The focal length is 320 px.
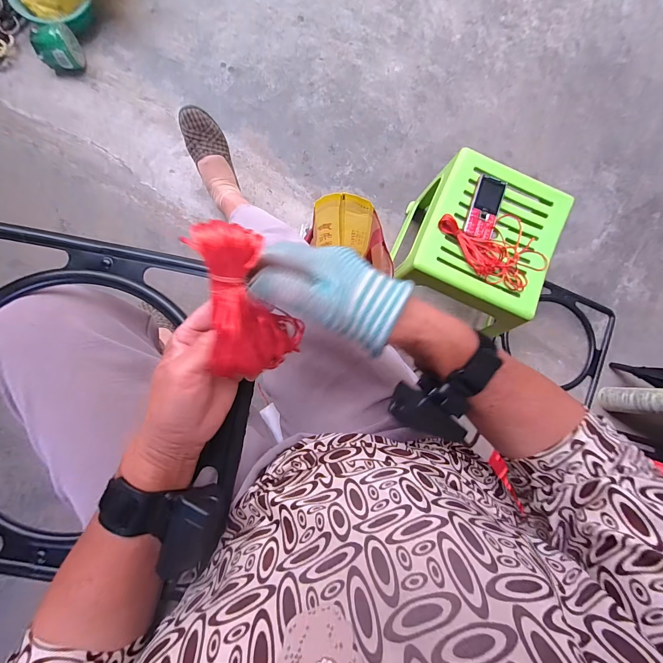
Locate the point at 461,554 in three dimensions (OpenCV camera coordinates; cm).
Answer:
(7.7, 13.2, 18.7)

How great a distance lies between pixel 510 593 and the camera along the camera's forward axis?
0.547 feet

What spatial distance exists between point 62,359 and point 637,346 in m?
1.235

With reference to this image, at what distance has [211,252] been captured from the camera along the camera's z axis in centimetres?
20.9

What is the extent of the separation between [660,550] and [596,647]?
8.3 cm

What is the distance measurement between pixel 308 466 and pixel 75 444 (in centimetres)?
22.6

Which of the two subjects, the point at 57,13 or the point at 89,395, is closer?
the point at 89,395

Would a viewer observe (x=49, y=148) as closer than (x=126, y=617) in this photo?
No

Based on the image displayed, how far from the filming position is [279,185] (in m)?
0.871

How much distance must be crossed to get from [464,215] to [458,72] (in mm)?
621

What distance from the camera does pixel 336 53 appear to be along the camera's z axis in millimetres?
898

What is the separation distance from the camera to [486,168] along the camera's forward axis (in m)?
0.620

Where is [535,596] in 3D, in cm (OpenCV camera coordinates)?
(10.8, 14.0, 16.7)

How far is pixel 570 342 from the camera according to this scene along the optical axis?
84.6cm

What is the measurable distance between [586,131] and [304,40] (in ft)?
2.780

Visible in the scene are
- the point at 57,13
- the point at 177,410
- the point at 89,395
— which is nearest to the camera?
the point at 177,410

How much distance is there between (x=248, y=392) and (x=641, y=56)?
1.461 m

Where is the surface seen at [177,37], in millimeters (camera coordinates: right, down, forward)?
(-433, -824, 885)

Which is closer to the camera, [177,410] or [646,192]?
[177,410]

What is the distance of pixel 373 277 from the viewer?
231mm

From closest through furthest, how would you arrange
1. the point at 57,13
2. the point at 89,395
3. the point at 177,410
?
the point at 177,410 → the point at 89,395 → the point at 57,13

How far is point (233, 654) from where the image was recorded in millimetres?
172

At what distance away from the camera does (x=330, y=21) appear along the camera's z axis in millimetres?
905
